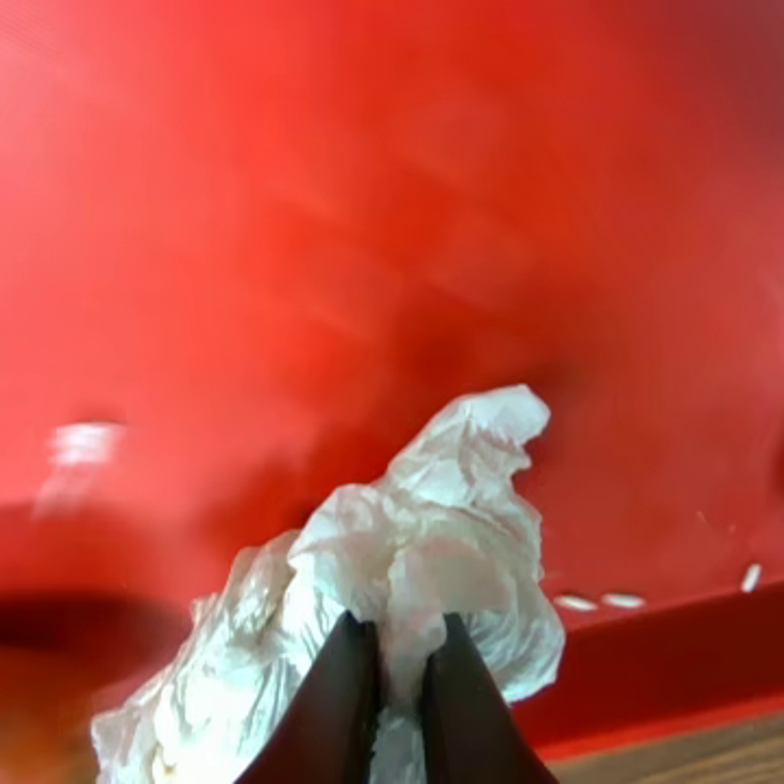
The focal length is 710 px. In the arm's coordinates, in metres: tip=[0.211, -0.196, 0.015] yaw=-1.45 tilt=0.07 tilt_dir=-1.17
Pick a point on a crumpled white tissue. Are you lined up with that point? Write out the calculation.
Crumpled white tissue: at (406, 543)
Going straight down, the gripper lands at: (391, 539)
Gap right in the picture: about 0.002 m
Gap up in the picture: about 0.014 m
Picture right, in the arm's axes = (cos(yaw), sin(yaw)) = (cos(-1.45), sin(-1.45)) = (0.121, -0.993)
Picture up, in the arm's axes = (-sin(yaw), cos(yaw)) = (0.993, 0.121)
Move = gap right * picture right + gap up * picture up = 0.002 * (0.121, -0.993) + 0.014 * (0.993, 0.121) = (0.014, 0.000) m
Goal = tip + move = (0.211, -0.196) + (0.014, 0.000) = (0.225, -0.196) m
Length of the move = sqrt(0.014^2 + 0.000^2) = 0.014 m
Lined up (within 0.02 m)? 0.014 < 0.02, so yes
